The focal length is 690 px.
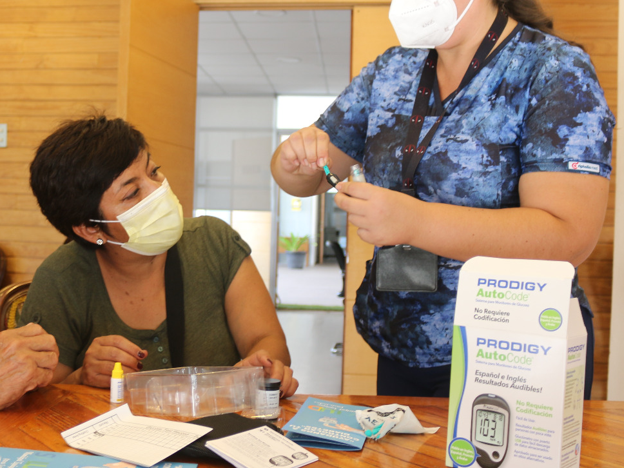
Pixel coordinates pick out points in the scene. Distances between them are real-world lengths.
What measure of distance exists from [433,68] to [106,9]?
10.9ft

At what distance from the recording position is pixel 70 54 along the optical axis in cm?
429

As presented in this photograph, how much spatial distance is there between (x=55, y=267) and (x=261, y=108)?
26.1 feet

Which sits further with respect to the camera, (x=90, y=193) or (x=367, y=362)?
(x=367, y=362)

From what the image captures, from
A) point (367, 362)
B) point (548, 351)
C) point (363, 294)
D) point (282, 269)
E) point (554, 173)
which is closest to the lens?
point (548, 351)

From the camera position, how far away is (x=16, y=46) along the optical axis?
169 inches

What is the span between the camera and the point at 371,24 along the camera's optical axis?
4.22 meters

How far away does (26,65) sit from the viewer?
4.30 metres

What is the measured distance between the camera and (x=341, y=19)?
6056mm

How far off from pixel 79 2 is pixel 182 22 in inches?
29.9

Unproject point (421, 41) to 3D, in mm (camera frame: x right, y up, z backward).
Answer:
(222, 397, -1455)

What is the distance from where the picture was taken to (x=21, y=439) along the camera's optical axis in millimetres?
994

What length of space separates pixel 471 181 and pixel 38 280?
104cm

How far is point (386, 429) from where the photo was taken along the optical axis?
1070mm

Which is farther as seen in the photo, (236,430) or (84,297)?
(84,297)

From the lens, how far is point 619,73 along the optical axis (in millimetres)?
2716

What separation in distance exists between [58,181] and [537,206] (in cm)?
109

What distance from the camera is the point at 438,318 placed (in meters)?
1.41

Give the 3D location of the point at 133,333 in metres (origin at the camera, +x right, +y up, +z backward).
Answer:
(-0.43, -0.24, -1.66)

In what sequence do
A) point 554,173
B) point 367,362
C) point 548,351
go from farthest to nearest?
point 367,362, point 554,173, point 548,351

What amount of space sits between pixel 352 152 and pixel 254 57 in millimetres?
6086

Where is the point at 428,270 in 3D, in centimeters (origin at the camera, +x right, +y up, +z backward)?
(22, -7, -136)

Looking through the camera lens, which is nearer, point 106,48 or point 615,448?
point 615,448
